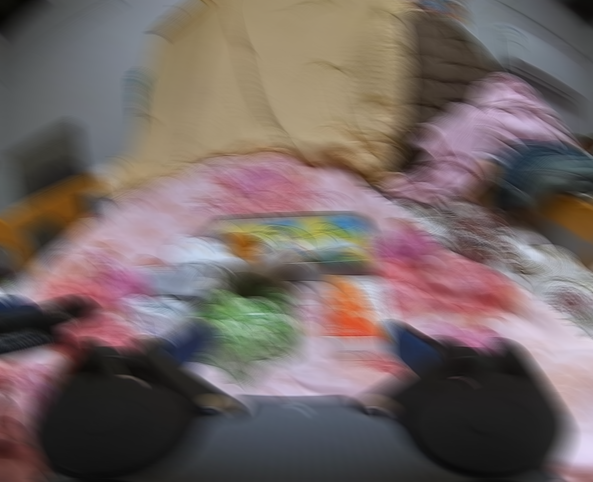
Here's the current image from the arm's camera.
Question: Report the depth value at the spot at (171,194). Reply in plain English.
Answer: 76.6 cm, roughly.

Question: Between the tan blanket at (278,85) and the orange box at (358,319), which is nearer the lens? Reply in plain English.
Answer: The orange box is the nearer one.

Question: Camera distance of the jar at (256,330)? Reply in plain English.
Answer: Estimated at 31.5 cm.

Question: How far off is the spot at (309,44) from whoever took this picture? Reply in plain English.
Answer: Its depth is about 93.2 cm.

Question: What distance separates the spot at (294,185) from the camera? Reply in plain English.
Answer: 80.6 cm, roughly.

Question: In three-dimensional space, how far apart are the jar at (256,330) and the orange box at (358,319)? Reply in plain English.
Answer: ~12.4 cm

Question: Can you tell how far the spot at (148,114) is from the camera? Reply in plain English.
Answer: 101.7 cm from the camera.

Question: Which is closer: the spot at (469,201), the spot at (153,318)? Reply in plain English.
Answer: The nearer one is the spot at (153,318).

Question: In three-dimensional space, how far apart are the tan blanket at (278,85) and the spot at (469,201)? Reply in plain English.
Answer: 82.9 cm or so.

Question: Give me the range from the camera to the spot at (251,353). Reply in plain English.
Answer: Close to 30.2 cm.

